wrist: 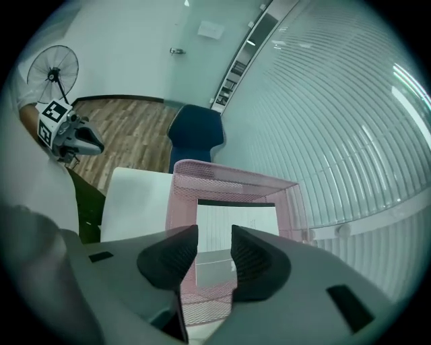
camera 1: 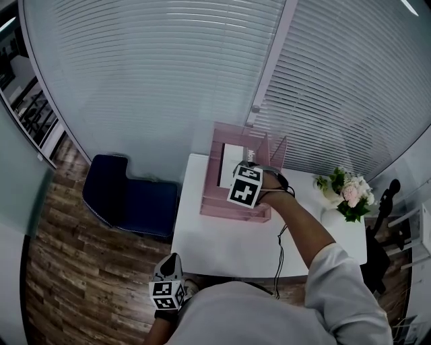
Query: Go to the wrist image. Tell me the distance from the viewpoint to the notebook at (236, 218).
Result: 18.6 cm.
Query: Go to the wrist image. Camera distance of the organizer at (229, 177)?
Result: 19.2 cm.
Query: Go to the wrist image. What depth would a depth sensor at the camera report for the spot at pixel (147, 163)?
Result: 118.5 cm.
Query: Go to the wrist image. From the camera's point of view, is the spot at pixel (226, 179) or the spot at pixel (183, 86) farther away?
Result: The spot at pixel (183, 86).
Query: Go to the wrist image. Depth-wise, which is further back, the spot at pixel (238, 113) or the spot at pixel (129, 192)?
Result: The spot at pixel (238, 113).
